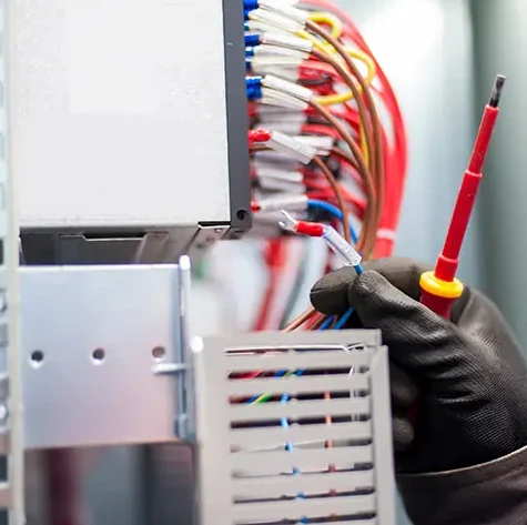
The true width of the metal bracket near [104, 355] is 0.080 metres.
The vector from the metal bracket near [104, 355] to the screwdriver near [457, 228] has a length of 0.211 metres.
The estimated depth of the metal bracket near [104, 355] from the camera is 0.481 metres.
